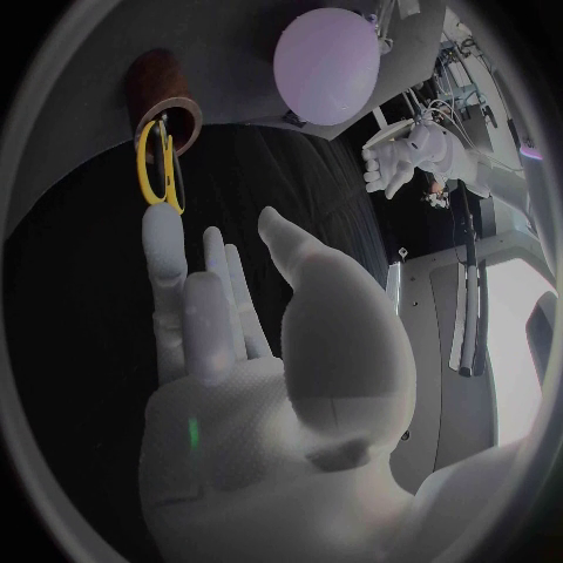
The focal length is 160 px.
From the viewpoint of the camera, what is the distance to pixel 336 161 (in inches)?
57.49

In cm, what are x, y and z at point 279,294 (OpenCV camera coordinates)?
(1.3, 5.1, 73.6)

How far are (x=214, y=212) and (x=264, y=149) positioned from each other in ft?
1.579

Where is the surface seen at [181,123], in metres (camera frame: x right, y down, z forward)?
(-0.128, -0.169, 0.147)

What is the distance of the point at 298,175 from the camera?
0.960 meters

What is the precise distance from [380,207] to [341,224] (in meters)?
1.683

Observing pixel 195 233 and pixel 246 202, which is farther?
pixel 246 202

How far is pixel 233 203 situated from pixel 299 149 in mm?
749

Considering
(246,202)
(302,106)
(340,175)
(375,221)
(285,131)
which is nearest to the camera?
(302,106)

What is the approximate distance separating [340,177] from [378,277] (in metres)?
1.174

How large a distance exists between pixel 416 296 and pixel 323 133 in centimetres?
210.9

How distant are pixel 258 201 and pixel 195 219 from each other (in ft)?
1.048

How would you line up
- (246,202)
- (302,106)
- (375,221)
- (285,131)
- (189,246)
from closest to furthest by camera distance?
(302,106), (189,246), (246,202), (285,131), (375,221)

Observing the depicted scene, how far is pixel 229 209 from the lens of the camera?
1.996ft

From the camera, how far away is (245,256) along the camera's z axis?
639 millimetres

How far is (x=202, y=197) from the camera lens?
0.533 m

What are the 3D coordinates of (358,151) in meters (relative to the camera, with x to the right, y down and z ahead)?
(1.357, -1.731, 2.098)

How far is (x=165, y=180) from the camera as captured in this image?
12.7 cm

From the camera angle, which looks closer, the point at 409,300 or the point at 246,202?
the point at 246,202

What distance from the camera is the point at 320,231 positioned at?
40.96 inches

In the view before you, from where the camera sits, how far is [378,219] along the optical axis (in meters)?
2.416

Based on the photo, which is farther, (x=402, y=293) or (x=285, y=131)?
(x=402, y=293)

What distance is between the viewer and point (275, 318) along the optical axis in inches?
27.82
